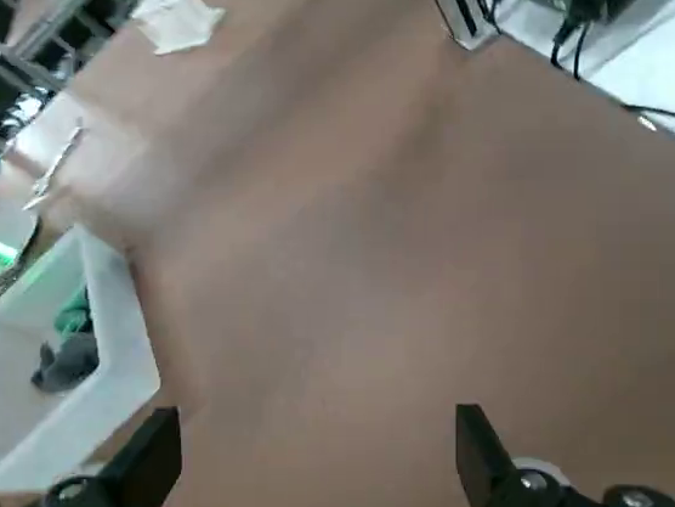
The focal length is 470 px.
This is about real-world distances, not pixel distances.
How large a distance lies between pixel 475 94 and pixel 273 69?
0.42 metres

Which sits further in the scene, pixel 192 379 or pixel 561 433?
pixel 192 379

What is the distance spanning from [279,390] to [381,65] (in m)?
0.46

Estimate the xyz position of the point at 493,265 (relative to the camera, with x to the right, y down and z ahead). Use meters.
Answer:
(0.149, 0.011, 0.445)

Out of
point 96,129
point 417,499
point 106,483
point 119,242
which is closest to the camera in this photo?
point 106,483

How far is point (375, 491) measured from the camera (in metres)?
0.42

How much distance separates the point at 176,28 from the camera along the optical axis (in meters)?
1.06

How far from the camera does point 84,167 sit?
113.3cm

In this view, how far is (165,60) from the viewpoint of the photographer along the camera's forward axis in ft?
3.73

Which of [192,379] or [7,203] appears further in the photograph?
[7,203]

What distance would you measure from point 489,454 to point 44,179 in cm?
140.6

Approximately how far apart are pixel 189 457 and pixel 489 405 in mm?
359

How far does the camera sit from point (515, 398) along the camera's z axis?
387 mm

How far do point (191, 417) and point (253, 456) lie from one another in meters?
0.12

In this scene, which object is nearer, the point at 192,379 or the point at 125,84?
the point at 192,379

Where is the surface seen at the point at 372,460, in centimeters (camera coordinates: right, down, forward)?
(3.2, 18.9, 43.4)

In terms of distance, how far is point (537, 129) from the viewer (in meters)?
0.48

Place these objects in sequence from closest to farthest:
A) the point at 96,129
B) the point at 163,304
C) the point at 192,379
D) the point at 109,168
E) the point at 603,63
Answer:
the point at 603,63
the point at 192,379
the point at 163,304
the point at 109,168
the point at 96,129

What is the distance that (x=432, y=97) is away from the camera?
584 millimetres

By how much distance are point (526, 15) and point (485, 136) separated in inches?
7.03

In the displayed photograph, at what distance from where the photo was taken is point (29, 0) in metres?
2.14

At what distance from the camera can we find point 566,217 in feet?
1.40

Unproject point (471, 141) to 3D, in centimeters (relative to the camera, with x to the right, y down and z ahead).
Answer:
(15.1, -12.6, 52.1)
